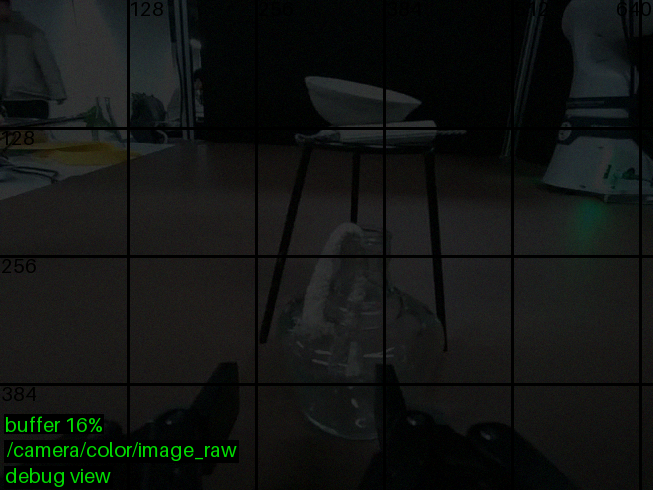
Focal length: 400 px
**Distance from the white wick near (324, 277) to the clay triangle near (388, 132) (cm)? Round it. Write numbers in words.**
Nine centimetres.

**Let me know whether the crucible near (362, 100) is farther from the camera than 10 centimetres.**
Yep.

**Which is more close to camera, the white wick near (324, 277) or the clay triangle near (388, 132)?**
The white wick.

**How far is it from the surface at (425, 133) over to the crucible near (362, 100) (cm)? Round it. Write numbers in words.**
Four centimetres.

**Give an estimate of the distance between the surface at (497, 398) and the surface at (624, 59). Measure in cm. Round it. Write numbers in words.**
Seventy-nine centimetres.

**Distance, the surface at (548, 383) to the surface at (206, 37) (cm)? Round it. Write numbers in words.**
One hundred thirty-seven centimetres.

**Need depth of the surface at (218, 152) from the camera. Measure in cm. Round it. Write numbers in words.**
One hundred nineteen centimetres.

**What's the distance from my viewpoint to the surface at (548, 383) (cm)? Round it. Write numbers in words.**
Twenty-three centimetres.

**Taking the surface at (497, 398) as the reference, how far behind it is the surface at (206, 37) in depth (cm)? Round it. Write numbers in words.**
One hundred four centimetres.

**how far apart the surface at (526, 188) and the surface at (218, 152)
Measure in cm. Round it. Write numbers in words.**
Eighty-five centimetres.

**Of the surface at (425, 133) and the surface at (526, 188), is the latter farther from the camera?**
Yep.

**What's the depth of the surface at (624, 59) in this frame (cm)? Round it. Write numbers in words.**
Seventy-one centimetres.

